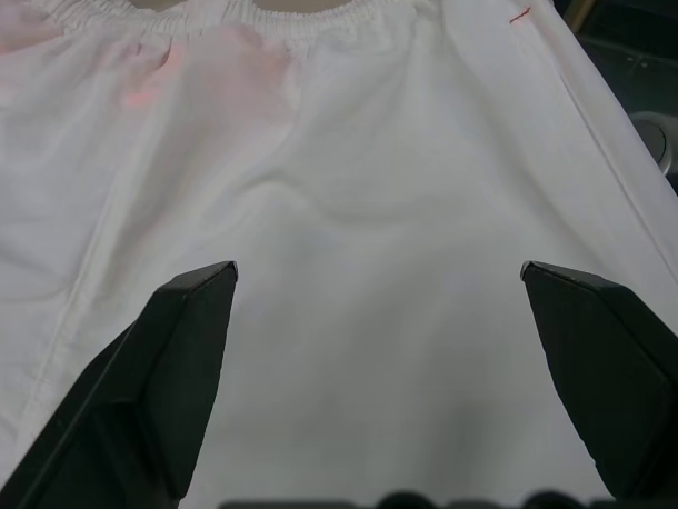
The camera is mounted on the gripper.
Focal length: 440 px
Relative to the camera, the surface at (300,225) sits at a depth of 19 cm.
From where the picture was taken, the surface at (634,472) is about 7 cm away.
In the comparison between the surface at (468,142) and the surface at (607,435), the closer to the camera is the surface at (607,435).
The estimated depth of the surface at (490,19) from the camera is 24 cm.
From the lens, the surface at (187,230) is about 19 cm away.
